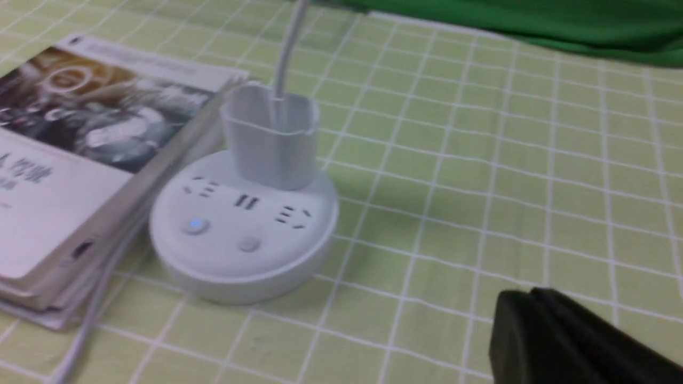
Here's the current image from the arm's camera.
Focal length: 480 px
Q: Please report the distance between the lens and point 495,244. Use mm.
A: 376 mm.
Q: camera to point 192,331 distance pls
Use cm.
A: 31.6 cm.
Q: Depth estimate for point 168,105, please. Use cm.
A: 41.1 cm.
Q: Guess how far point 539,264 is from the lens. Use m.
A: 0.365 m.
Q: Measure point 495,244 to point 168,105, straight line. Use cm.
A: 29.2 cm.
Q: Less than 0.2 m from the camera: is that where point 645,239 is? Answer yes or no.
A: No.
